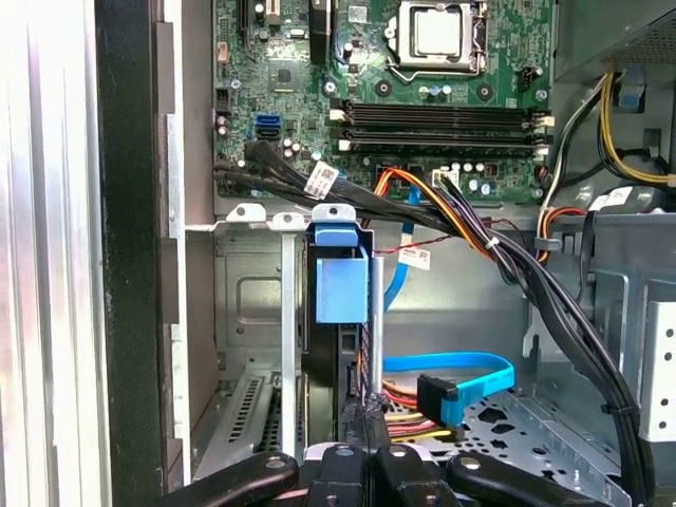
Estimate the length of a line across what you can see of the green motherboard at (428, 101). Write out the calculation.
True span ≈ 24.0 cm
Edges: (216, 101), (547, 101)
Span in the image = 547 - 216 = 331 px
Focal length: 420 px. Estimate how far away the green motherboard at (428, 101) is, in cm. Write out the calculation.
Depth = focal length × true span / span in the image = 420 × 24.0 / 331 = 30.5 cm
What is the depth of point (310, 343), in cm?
17.4
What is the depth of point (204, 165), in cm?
27.3
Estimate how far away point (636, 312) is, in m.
0.226
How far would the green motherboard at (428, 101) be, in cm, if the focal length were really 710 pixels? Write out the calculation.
Depth = focal length × true span / span in the image = 710 × 24.0 / 331 = 51.5 cm
